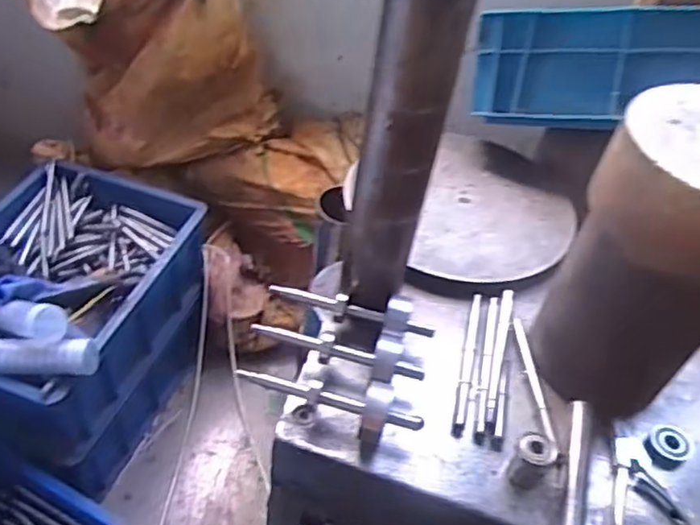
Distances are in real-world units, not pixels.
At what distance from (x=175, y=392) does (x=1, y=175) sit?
806 mm

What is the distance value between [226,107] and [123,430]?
22.21 inches

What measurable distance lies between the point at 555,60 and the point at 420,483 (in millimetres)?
506

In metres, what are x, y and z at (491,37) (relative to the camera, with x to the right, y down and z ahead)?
(0.159, -0.256, 0.782)

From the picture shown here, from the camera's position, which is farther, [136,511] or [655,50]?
[136,511]

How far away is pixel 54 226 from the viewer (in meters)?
0.978

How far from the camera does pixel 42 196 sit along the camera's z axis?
3.255 feet

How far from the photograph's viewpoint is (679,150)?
450 mm

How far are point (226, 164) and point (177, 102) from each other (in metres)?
0.129

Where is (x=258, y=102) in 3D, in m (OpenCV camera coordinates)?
(-0.165, -0.273, 1.130)

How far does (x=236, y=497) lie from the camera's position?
0.948 meters

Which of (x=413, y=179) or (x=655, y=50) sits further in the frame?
(x=655, y=50)

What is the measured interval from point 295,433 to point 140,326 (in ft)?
1.356

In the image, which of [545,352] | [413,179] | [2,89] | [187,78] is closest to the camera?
[413,179]

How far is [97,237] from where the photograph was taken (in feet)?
3.286

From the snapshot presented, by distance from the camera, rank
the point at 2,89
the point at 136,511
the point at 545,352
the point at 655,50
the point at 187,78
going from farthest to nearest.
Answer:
the point at 2,89
the point at 187,78
the point at 136,511
the point at 655,50
the point at 545,352

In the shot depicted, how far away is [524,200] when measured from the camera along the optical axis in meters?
0.791

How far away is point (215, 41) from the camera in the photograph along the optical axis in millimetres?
1023

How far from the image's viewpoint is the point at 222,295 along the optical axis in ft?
3.389

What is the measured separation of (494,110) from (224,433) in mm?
648

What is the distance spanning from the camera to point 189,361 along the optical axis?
3.534ft

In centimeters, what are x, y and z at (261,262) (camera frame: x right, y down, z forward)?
(-16.2, 0.4, 112.0)
